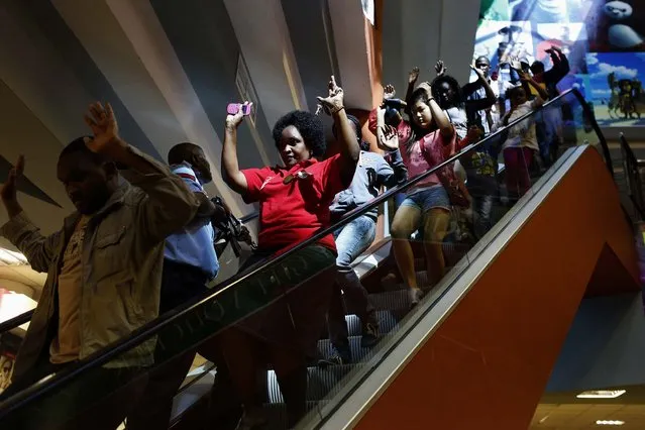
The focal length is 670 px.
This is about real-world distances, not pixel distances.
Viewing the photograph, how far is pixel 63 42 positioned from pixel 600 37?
15682 millimetres

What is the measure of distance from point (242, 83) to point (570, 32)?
12.7 m

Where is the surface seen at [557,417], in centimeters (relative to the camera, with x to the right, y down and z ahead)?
(347, 298, 989)

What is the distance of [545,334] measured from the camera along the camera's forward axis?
4137mm

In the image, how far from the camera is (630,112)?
16.8m

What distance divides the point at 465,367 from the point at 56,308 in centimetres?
187

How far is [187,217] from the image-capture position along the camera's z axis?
2053mm

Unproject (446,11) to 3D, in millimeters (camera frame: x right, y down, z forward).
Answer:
(1862, -3050, 10062)

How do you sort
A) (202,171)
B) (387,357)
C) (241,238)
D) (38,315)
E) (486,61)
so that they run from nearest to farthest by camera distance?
(38,315) < (387,357) < (202,171) < (241,238) < (486,61)

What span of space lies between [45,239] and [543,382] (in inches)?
111

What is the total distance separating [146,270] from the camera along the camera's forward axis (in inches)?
83.8

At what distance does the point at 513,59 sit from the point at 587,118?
103 centimetres

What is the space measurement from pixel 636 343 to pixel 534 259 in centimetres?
352

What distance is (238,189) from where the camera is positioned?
3.12 metres

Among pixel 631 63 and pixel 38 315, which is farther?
pixel 631 63

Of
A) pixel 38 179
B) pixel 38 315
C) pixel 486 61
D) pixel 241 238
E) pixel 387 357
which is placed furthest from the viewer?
pixel 38 179

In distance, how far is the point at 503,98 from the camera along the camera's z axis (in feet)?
27.0

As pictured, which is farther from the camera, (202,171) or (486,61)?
(486,61)

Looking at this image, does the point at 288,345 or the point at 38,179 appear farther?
the point at 38,179

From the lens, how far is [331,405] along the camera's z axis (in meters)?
2.39

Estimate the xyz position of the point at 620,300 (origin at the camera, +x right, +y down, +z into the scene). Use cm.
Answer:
(335, 96, 755)

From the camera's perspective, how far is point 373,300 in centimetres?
290

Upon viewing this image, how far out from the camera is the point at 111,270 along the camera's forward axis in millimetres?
2074
